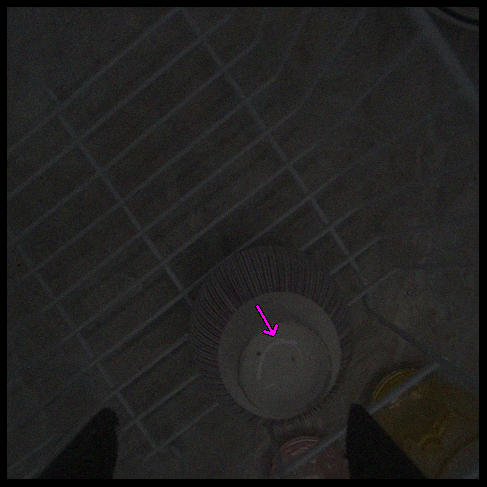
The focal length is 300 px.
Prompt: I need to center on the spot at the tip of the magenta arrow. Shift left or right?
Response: Should be right.

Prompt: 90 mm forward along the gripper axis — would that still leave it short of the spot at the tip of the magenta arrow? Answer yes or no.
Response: No

